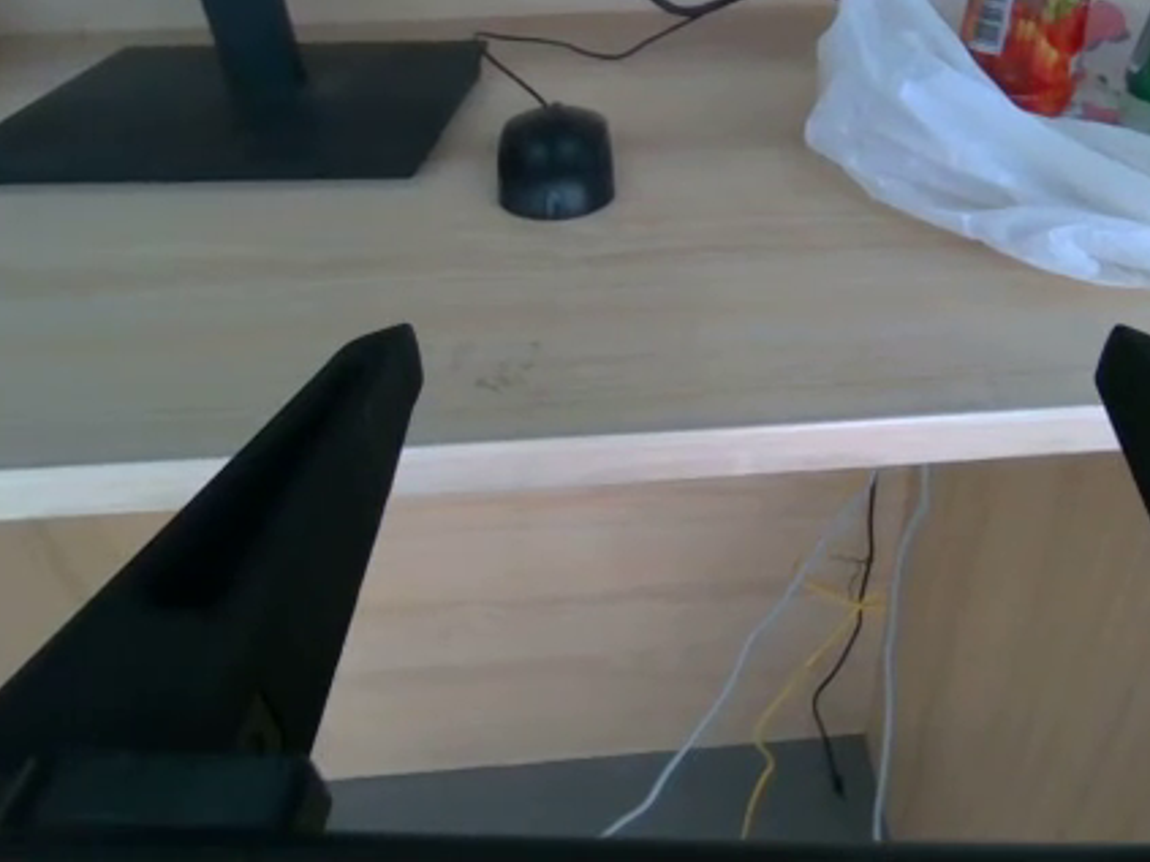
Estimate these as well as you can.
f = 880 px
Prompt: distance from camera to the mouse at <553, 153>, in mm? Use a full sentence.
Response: From the viewpoint of this photo, the mouse at <553, 153> is 370 millimetres away.

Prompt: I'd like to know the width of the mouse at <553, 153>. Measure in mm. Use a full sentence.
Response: The real width of the mouse at <553, 153> is roughly 48 millimetres.

